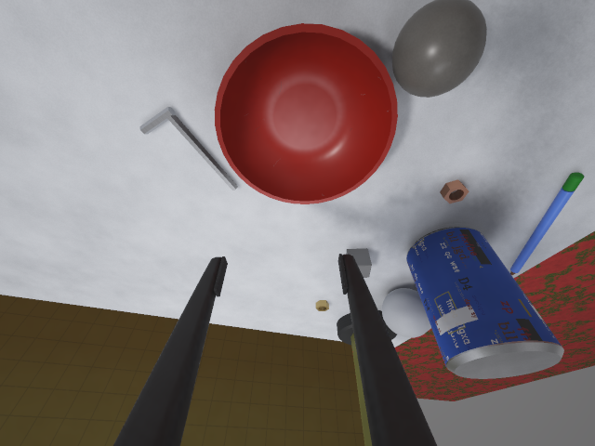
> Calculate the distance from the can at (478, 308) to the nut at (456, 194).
~3.5 inches
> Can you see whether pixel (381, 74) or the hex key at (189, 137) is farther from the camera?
The hex key at (189, 137)
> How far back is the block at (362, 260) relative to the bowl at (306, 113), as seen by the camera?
~3.5 inches
